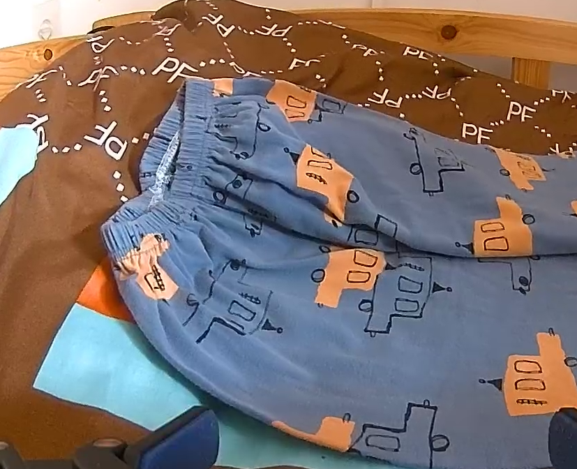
(1) For point column 169, row 110 and point column 171, row 392, whose distance to the camera is larger?
Solution: point column 169, row 110
(2) How far does the camera sit from point column 170, row 310? Measure in cm. Round it. Just the number.
Solution: 26
(3) Which has the larger depth value, point column 92, row 151 or point column 370, row 120?
Solution: point column 370, row 120
(4) Depth reading at point column 291, row 155? Measure in cm. Round it. Just the number.
Solution: 35
(5) What is the depth value of point column 207, row 67? Measure in cm. Round it. Just the number.
Solution: 43
(6) dist point column 207, row 67 to point column 92, row 151? Measure in cm. Round it. Just the number.
Solution: 14
(7) Can you measure point column 171, row 392 to point column 170, row 310? Measure in cm. Round it. Just the number.
Solution: 5
